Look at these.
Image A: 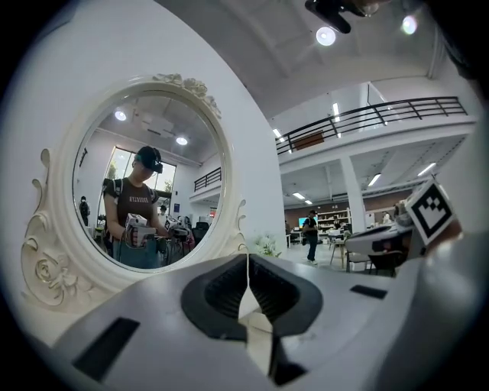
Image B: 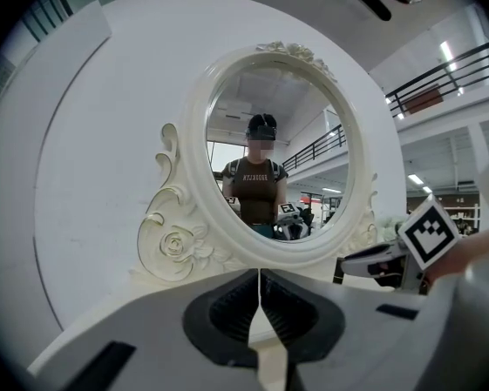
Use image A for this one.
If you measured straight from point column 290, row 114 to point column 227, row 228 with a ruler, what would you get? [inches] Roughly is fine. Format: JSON {"result_in": 189}
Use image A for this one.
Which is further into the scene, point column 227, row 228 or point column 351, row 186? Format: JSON {"result": "point column 351, row 186"}
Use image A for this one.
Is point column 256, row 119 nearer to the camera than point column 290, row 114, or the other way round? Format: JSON {"result": "point column 256, row 119"}
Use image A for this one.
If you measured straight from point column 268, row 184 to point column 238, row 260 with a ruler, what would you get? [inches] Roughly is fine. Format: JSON {"result_in": 28}
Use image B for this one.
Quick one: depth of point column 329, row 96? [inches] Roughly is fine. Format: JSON {"result_in": 14}
